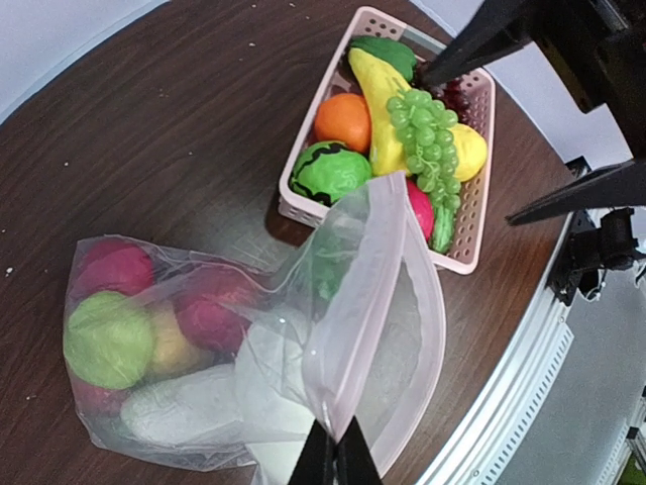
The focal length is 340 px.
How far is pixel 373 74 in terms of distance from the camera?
30.8 centimetres

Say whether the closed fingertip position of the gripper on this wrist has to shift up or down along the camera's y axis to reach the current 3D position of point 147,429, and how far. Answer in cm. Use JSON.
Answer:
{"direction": "down", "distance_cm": 8.3}

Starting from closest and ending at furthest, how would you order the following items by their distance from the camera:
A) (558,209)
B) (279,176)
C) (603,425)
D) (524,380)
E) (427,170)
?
(558,209), (427,170), (279,176), (524,380), (603,425)

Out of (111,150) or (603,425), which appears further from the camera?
(603,425)

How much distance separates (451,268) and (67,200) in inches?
16.32

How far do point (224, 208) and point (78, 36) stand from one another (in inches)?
13.69

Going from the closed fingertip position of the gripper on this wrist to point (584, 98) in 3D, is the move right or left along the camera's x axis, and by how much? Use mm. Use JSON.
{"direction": "right", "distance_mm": 130}

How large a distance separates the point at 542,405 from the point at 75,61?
0.841 m

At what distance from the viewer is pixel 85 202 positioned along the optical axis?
0.301 metres

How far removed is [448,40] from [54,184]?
64.3 centimetres

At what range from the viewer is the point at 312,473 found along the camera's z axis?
0.063 metres

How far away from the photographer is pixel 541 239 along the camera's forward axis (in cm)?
47.3

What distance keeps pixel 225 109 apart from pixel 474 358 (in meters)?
0.437

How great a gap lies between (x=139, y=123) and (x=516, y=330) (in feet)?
1.833

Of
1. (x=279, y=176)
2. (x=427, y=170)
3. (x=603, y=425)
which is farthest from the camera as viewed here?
(x=603, y=425)

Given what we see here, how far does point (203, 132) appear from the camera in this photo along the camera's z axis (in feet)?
1.154

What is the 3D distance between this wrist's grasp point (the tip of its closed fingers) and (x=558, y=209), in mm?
120

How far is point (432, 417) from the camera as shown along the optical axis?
14.53 inches

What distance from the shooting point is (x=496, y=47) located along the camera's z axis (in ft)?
0.453

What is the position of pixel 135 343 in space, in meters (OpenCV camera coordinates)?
(-0.140, 0.064, 0.209)

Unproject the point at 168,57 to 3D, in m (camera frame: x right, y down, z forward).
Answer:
(-0.211, -0.252, 0.354)

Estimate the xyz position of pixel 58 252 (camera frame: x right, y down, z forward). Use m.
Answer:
(-0.293, -0.001, 0.283)

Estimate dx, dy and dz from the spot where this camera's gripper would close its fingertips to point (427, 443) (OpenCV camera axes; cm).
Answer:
(11.6, 18.0, 26.8)

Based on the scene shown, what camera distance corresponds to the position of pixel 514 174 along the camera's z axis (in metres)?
0.479

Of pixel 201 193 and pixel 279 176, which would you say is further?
pixel 279 176

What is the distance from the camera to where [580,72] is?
12.2 cm

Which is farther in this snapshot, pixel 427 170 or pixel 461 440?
pixel 461 440
